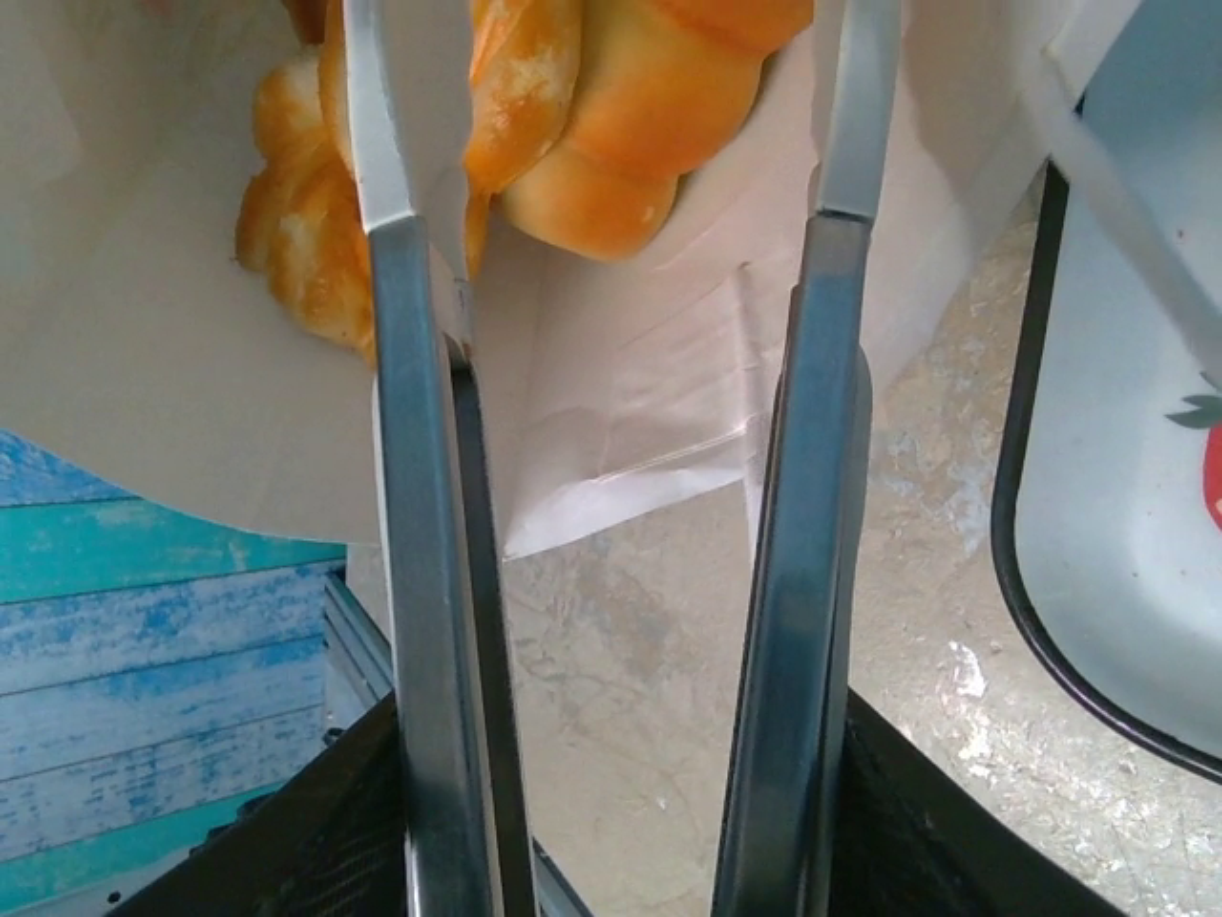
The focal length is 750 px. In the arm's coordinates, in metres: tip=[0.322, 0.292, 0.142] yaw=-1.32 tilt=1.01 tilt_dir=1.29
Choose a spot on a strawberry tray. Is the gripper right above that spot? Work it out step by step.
Strawberry tray: at (1110, 469)
Spot straight below the gripper: (1053, 586)
Error right in the picture ~ 0.008 m
Error up in the picture ~ 0.027 m
Picture right, in the arm's axes = (cos(yaw), sin(yaw)) = (cos(-1.32), sin(-1.32)) = (0.248, -0.969)
Picture up, in the arm's axes = (-sin(yaw), cos(yaw)) = (0.969, 0.248)
Move = error right * picture right + error up * picture up = 0.008 * (0.248, -0.969) + 0.027 * (0.969, 0.248) = (0.028, -0.001) m
New position = tip + move = (0.322, 0.292) + (0.028, -0.001) = (0.350, 0.291) m
Distance to move = sqrt(0.028**2 + (-0.001)**2) = 0.028 m
Lined up (within 0.02 m)? 0.028 >= 0.02, so no
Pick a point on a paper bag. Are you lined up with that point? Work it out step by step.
Paper bag: at (155, 367)
Spot straight below the gripper: (1053, 586)
Error right in the picture ~ -0.135 m
Error up in the picture ~ 0.052 m
Picture right, in the arm's axes = (cos(yaw), sin(yaw)) = (cos(-1.32), sin(-1.32)) = (0.248, -0.969)
Picture up, in the arm's axes = (-sin(yaw), cos(yaw)) = (0.969, 0.248)
Move = error right * picture right + error up * picture up = -0.135 * (0.248, -0.969) + 0.052 * (0.969, 0.248) = (0.017, 0.144) m
New position = tip + move = (0.322, 0.292) + (0.017, 0.144) = (0.339, 0.436) m
Distance to move = sqrt(0.017**2 + 0.144**2) = 0.145 m
Lined up (within 0.02 m)? 0.145 >= 0.02, so no
